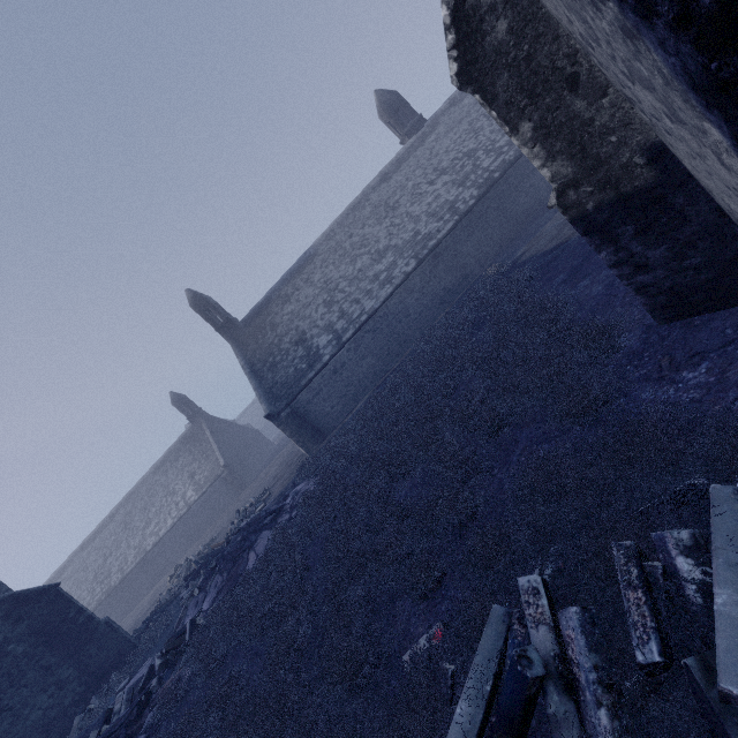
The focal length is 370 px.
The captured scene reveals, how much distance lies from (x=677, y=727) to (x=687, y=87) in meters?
3.09

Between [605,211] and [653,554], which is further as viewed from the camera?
[605,211]

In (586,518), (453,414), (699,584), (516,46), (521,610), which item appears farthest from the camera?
(453,414)

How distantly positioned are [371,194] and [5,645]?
94.8 ft

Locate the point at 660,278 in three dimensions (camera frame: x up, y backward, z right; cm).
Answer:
(110, -447, 353)

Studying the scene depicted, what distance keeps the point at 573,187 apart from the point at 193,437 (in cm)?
4361

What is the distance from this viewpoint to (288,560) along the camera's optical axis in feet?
28.7

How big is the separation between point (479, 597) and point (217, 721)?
595 centimetres

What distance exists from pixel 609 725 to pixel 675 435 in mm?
2161

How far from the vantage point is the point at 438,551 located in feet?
15.6

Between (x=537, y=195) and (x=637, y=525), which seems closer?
(x=637, y=525)

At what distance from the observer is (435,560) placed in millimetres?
4754

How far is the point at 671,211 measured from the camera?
3.86 m

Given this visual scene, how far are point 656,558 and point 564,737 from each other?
1253mm

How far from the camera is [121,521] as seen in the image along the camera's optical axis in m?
40.7

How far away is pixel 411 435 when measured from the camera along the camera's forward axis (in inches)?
319

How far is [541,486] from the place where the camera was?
12.5 ft

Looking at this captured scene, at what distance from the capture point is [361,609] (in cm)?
493

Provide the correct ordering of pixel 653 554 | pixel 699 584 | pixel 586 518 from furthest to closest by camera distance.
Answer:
pixel 586 518
pixel 653 554
pixel 699 584

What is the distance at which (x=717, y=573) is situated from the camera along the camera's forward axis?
212 centimetres

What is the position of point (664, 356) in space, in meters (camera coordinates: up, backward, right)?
(0.15, -4.45, 3.56)

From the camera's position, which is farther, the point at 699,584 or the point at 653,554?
the point at 653,554

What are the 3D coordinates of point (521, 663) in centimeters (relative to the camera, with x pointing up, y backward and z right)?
(-189, -237, 98)
